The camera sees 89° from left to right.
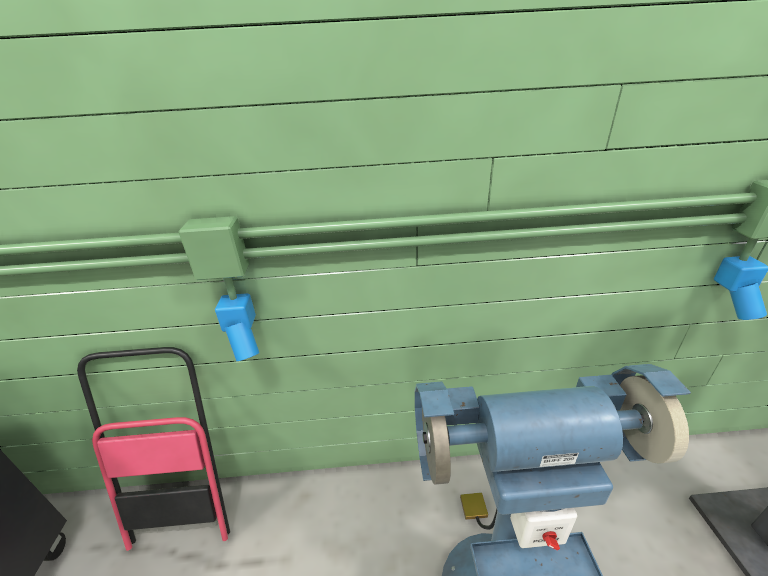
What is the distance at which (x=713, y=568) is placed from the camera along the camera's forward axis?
1.501 meters

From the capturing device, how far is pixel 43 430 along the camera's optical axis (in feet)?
5.378

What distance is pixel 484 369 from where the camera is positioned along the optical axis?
5.338ft

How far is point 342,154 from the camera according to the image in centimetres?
111.9

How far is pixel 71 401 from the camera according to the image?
1560mm

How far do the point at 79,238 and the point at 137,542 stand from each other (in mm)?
1341

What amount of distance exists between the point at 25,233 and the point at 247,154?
2.416 ft

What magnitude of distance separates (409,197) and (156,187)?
2.445 feet

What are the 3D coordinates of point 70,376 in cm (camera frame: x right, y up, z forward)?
(-120.1, -33.9, 149.0)

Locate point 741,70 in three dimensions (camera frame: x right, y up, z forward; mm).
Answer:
(986, 600, 1073)

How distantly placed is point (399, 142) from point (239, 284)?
0.706 metres

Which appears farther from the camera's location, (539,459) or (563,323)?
(563,323)

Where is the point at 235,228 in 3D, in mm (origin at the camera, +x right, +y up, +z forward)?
(-445, 178, 1166)

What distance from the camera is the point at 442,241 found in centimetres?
124.6

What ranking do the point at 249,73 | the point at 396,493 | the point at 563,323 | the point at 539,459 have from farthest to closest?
1. the point at 396,493
2. the point at 563,323
3. the point at 249,73
4. the point at 539,459

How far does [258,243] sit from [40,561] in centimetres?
152.8

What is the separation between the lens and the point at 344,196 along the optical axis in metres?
1.187

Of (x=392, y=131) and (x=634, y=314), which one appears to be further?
(x=634, y=314)

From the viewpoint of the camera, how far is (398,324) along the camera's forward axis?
146.8cm

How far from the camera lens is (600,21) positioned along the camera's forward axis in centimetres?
98.8

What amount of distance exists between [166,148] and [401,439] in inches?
59.26

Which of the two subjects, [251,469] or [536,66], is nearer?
[536,66]

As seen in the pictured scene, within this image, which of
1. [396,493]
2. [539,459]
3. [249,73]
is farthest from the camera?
[396,493]
